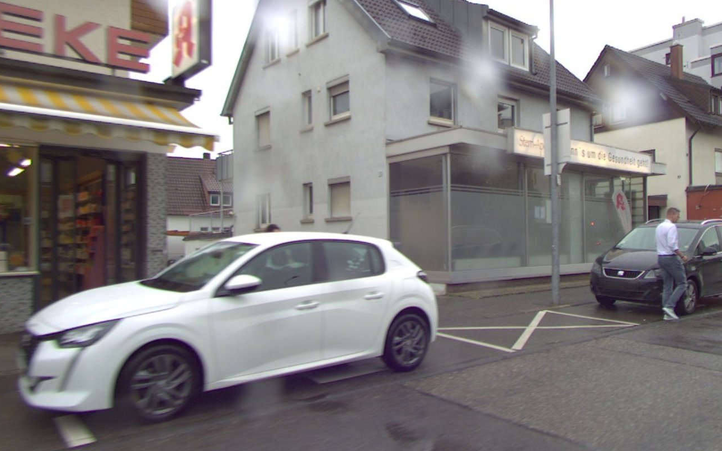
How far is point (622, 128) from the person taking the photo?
88.9 feet

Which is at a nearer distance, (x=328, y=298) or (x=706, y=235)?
(x=328, y=298)

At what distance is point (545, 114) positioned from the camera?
11.3 metres

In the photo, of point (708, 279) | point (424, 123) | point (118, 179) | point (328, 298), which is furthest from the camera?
point (424, 123)

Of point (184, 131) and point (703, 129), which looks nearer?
point (184, 131)

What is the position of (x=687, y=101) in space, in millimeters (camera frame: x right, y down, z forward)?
(14903, -5444, 24527)

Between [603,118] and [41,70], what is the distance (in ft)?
89.0

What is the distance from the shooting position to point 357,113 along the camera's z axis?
15.0 meters

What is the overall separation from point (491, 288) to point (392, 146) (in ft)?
13.7

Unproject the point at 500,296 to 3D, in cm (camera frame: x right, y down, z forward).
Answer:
(291, 141, 1134)

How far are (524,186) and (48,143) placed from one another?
10344mm

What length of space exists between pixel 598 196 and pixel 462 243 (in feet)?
26.8

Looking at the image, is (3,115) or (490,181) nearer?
(3,115)

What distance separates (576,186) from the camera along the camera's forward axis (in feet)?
50.7

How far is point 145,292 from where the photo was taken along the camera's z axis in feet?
15.2

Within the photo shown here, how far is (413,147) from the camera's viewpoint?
43.1 ft

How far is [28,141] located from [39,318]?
392 cm

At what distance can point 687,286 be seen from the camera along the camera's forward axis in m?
9.18

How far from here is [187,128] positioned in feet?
21.9

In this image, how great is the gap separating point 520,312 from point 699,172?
20.2 m

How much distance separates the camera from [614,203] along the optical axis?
16.6 m

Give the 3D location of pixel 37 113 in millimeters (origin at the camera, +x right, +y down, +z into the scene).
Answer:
(-3253, -1093, 5805)

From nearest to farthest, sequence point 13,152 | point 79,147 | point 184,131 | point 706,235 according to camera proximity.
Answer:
point 184,131 < point 13,152 < point 79,147 < point 706,235
